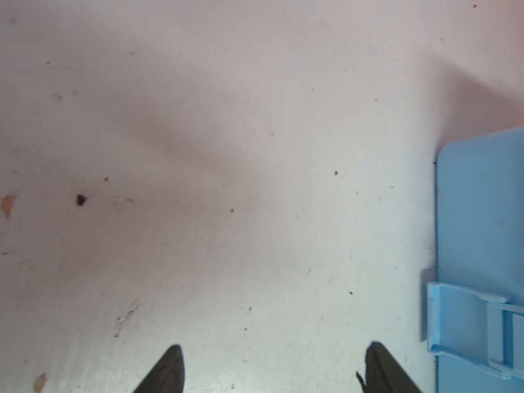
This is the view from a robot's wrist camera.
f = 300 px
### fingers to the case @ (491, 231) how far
about 186 millimetres

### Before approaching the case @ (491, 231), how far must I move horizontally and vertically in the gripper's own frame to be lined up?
right by 150 millimetres, then down by 25 millimetres

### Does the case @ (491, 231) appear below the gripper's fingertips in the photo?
no

